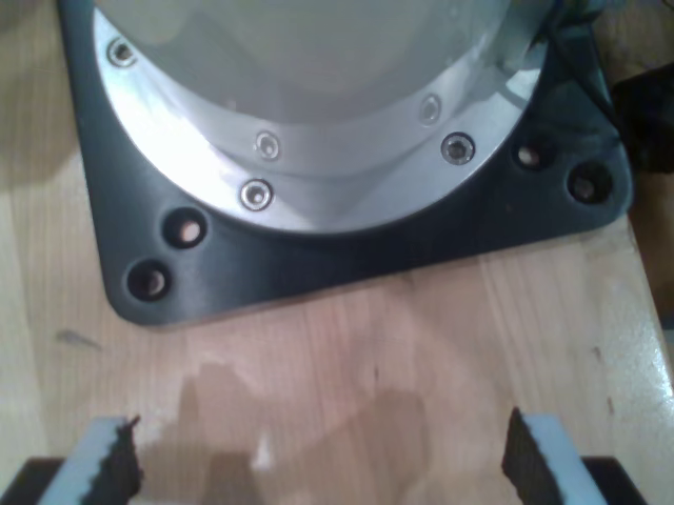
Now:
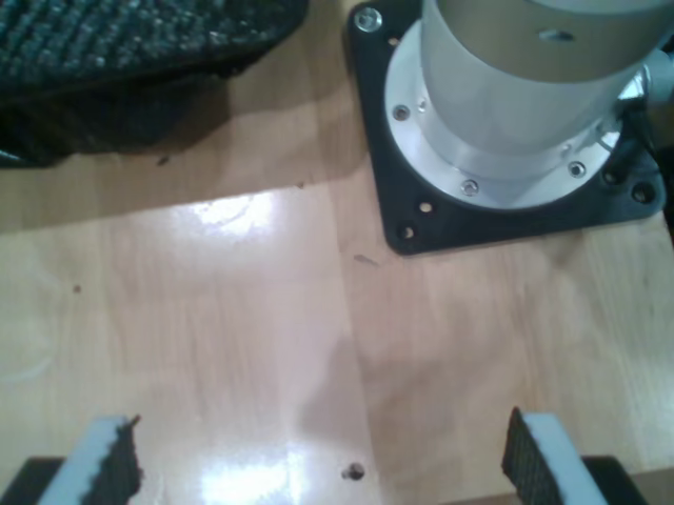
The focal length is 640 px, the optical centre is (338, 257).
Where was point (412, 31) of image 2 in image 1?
out of view
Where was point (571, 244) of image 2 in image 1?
[459, 287]
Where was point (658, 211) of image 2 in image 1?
[619, 216]
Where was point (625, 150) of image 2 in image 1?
[553, 105]
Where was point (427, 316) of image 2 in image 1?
[194, 442]
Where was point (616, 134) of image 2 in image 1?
[534, 73]
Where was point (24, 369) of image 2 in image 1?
out of view
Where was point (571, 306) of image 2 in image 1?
[462, 407]
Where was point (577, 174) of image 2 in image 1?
[460, 156]
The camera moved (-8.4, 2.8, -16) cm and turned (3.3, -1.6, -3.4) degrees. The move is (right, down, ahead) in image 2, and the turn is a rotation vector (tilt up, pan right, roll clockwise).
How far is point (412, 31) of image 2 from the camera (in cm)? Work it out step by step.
Match in image 1: out of view, so can't triangulate
Estimated depth: about 34.6 cm
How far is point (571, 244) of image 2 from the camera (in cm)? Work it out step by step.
Match in image 1: (459, 287)
Lens distortion: small
With the camera's turn undone = (459, 287) rotated by (-3.3, 1.6, 3.4) degrees = (475, 332)
Shift in x = 475 - 571 = -96 px
Pixels from centre = 475 - 338 = 137 px
Depth = (focal length * move right - pixels from centre * move ahead) / shift = (640 * (-8.4) - 137 * (-16)) / (-96) = (-5376 - (-2192)) / (-96) = -3184 / (-96) = 33.2 cm
